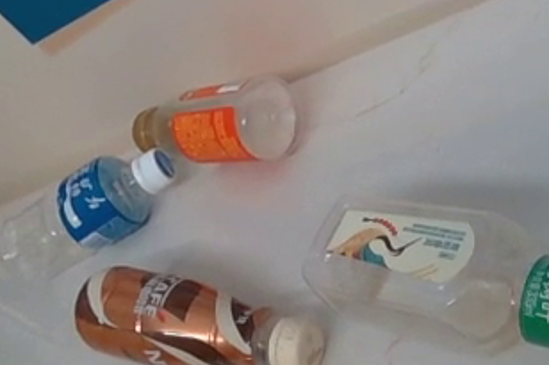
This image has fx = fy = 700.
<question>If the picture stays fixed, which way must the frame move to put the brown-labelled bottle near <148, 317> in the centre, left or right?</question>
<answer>left</answer>
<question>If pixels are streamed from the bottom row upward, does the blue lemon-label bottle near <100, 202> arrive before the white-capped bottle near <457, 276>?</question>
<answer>no</answer>
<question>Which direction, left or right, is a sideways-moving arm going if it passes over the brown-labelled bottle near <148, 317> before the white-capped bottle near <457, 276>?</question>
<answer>right</answer>
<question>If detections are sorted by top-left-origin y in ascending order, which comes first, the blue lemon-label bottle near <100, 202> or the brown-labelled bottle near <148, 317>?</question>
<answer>the blue lemon-label bottle</answer>
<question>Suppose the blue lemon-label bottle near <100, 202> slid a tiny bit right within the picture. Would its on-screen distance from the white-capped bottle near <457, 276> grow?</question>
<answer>no</answer>
